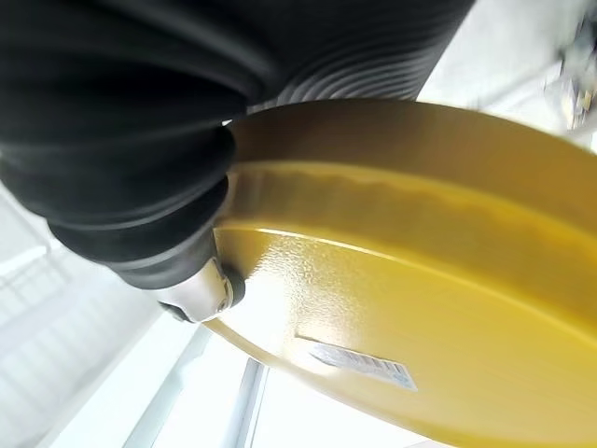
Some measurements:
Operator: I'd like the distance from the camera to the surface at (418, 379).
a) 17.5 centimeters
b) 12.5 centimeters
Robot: b) 12.5 centimeters
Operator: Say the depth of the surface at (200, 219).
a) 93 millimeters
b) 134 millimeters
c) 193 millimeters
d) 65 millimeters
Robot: d) 65 millimeters
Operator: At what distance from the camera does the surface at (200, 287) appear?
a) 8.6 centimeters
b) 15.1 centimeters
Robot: a) 8.6 centimeters
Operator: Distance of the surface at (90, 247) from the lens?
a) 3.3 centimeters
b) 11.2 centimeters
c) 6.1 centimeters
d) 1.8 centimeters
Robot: c) 6.1 centimeters
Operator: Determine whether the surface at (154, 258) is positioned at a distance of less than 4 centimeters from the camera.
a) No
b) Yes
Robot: a) No
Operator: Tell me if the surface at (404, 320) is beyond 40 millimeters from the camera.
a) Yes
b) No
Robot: a) Yes
